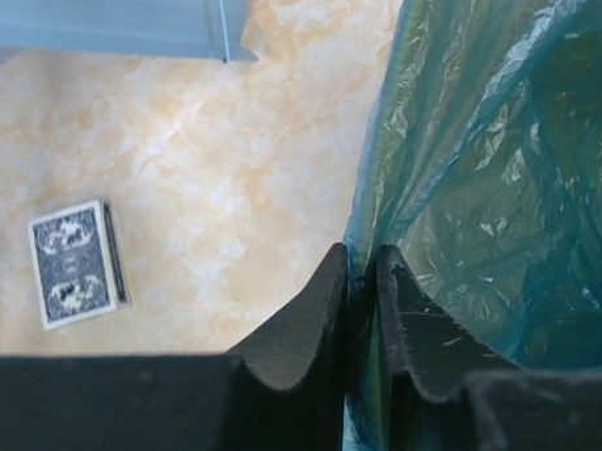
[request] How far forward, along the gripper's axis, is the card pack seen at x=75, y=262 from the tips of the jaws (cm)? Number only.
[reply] 16
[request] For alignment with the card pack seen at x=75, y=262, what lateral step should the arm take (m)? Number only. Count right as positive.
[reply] -0.23
